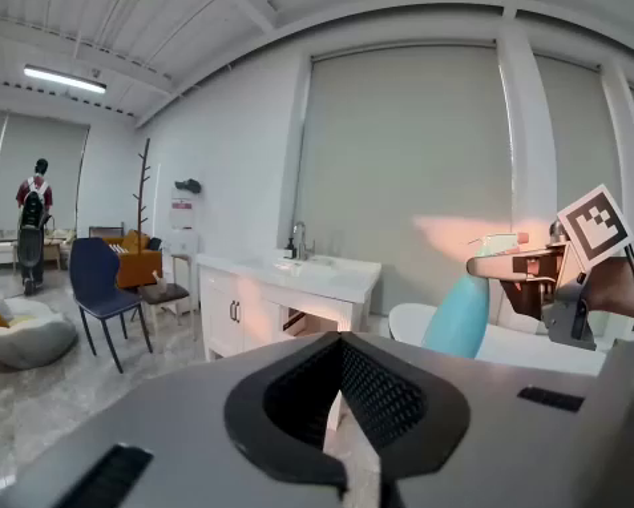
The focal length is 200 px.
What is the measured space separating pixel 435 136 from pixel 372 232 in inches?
31.66

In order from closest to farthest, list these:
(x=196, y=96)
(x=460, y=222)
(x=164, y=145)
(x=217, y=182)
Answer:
(x=460, y=222)
(x=217, y=182)
(x=196, y=96)
(x=164, y=145)

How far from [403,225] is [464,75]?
4.162 feet

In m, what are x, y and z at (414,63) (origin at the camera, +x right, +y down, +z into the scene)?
(0.733, -1.478, 1.038)

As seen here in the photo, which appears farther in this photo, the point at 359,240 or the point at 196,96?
the point at 196,96

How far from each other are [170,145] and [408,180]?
3142mm

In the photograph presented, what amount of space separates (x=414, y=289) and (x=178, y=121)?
11.544ft

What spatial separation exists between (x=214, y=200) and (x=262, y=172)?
2.161 ft

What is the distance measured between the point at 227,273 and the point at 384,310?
1042 millimetres

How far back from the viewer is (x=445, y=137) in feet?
3.42

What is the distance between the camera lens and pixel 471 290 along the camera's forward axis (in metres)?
0.23

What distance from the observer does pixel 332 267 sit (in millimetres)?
1253

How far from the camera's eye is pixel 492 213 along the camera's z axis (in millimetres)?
971

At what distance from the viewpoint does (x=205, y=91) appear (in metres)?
1.92

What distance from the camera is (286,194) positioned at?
1510 millimetres

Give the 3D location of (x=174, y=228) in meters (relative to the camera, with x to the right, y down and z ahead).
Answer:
(-1.464, -0.232, 1.846)

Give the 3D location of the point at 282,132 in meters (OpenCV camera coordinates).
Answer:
(-0.290, -0.953, 1.407)

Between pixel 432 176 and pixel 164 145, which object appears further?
pixel 164 145

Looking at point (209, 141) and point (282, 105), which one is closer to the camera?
point (282, 105)

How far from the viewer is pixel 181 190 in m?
1.77

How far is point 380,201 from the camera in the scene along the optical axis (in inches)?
50.83

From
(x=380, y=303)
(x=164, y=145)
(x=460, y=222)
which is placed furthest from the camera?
(x=164, y=145)

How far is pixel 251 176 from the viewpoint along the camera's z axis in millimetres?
1581
